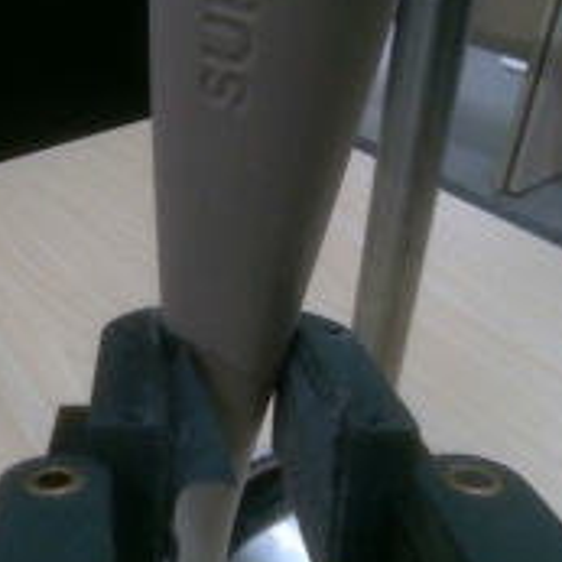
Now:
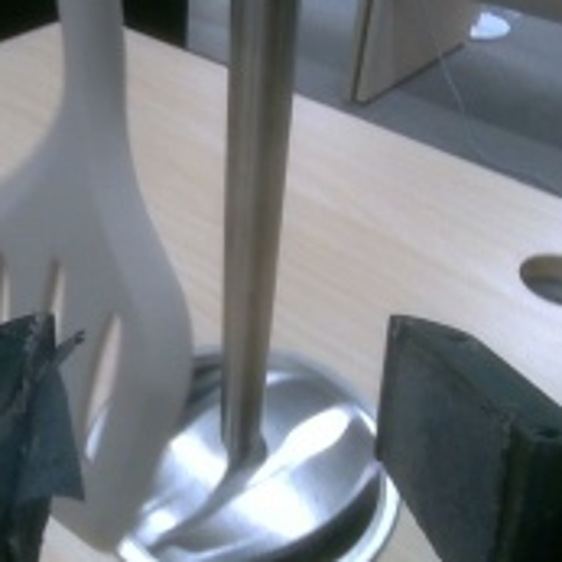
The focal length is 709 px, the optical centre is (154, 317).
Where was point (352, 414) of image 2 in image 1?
hidden
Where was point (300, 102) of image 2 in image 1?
[444, 199]
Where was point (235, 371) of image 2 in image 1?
hidden
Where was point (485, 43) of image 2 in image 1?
out of view
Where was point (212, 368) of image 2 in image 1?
hidden
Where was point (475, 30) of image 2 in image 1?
out of view
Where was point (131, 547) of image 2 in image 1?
out of view
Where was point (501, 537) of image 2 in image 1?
on the gripper
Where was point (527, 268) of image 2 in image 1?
out of view
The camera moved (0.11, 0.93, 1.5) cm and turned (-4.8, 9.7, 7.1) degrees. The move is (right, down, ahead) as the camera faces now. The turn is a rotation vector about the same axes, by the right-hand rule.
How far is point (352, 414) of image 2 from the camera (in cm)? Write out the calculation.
Same point in image 1: hidden, so can't triangulate
Estimated depth ≈ 34.1 cm
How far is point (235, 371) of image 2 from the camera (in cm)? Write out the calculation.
Same point in image 1: hidden, so can't triangulate
Estimated depth ≈ 29.0 cm
